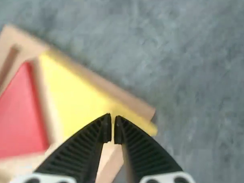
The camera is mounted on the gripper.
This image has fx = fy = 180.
Need the farther of the surface at (107, 148) and the surface at (55, 8) from the camera.
A. the surface at (55, 8)
B. the surface at (107, 148)
B
From this vantage point, how far off is the yellow triangle at pixel (72, 95)?
A. 202 mm
B. 99 mm
C. 69 mm
D. 141 mm
D
I'd like the distance from the camera to the surface at (35, 116).
A. 144 mm
B. 71 mm
A
